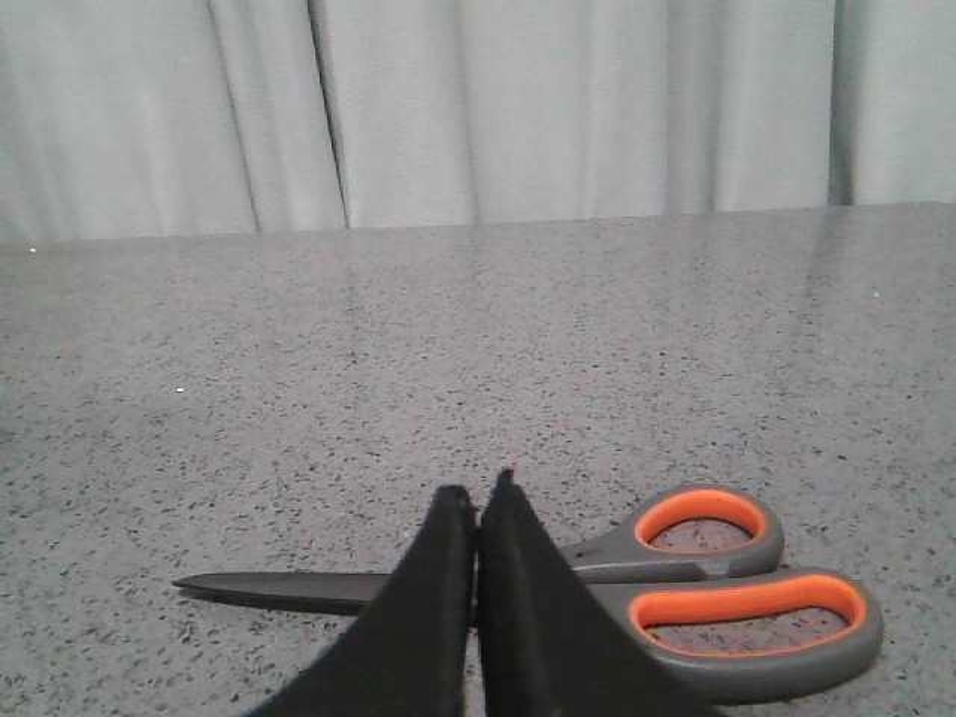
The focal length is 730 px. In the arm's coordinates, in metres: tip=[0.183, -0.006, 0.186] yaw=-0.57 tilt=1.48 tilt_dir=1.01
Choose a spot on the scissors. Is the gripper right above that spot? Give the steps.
Scissors: pixel (702, 581)
Going straight down, the gripper lands: below the picture
Gap right in the picture ~ 0.063 m
Gap up in the picture ~ 0.069 m
Picture right, in the arm's axes = (cos(yaw), sin(yaw)) = (cos(-0.57), sin(-0.57)) = (0.842, -0.540)
Picture up, in the arm's axes = (-sin(yaw), cos(yaw)) = (0.540, 0.842)
Move = gap right * picture right + gap up * picture up = 0.063 * (0.842, -0.540) + 0.069 * (0.540, 0.842) = (0.090, 0.024) m
New position = tip + move = (0.183, -0.006) + (0.090, 0.024) = (0.273, 0.018) m
Length of the move = sqrt(0.090**2 + 0.024**2) = 0.093 m
Lined up (within 0.02 m)? 0.093 >= 0.02, so no
